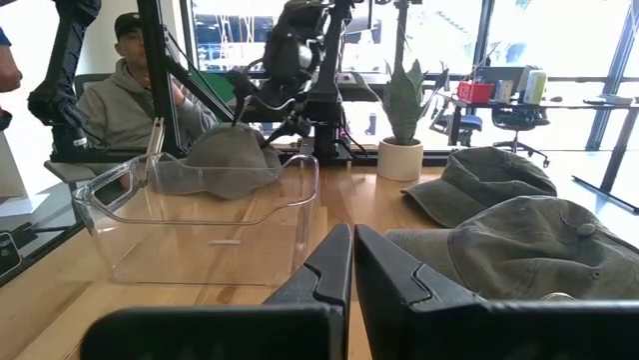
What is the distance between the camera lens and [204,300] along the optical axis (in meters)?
0.340

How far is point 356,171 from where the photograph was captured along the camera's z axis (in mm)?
728

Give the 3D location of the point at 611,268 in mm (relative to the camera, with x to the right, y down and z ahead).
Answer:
(251, 76, 280)

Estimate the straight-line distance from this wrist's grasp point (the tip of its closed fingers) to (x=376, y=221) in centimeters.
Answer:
41.1

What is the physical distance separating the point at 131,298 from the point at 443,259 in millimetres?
335

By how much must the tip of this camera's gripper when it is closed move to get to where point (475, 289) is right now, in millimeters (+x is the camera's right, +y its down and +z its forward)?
(138, 87, 205)

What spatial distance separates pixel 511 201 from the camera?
38.1cm

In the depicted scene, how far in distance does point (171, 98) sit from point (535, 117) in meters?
3.151

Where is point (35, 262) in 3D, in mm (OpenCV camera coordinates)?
(-357, 100, 395)

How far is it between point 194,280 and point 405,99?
0.482m

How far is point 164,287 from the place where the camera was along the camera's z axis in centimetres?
35.8

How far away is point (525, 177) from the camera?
530 mm

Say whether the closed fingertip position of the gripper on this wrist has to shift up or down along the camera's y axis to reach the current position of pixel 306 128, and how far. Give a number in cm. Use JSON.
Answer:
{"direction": "up", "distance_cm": 11.7}

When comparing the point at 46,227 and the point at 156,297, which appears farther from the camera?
the point at 46,227

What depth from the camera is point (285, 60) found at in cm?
48.8

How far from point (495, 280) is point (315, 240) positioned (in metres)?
0.230

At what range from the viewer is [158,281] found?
0.363 metres

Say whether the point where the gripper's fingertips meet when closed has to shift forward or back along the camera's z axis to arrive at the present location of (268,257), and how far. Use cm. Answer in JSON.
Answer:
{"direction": "forward", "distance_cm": 24.0}

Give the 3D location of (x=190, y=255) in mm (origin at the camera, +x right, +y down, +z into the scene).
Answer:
(-143, 79, 344)

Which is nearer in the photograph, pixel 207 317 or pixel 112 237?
pixel 207 317

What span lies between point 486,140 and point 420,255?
3.554 meters

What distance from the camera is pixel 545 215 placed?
356mm

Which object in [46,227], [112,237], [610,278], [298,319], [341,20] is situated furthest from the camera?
[341,20]

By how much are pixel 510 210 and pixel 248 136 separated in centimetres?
40.5

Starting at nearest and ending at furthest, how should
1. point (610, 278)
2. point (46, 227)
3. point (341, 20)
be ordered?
point (610, 278) → point (46, 227) → point (341, 20)

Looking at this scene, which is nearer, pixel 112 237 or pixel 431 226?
pixel 112 237

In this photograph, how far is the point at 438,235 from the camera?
378 millimetres
